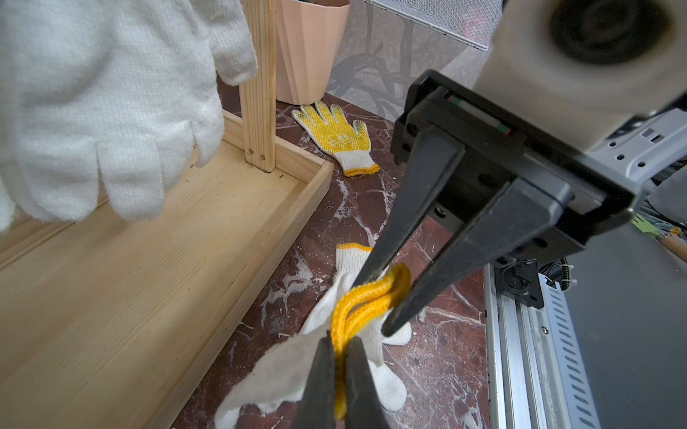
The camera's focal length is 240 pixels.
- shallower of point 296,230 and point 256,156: Point 296,230.
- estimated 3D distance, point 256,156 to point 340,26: 294mm.
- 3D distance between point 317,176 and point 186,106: 202mm.
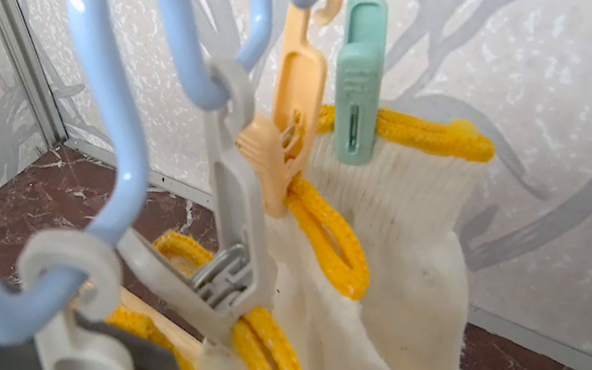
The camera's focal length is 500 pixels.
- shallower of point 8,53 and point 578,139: Point 578,139.
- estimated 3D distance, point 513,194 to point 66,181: 535mm.
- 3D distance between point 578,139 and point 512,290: 149mm.
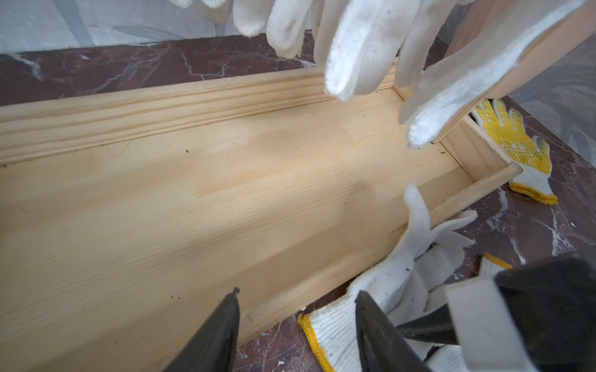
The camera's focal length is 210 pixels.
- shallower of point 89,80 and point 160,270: Point 160,270.
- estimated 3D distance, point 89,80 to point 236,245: 285mm.
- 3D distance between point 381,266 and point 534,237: 284mm.
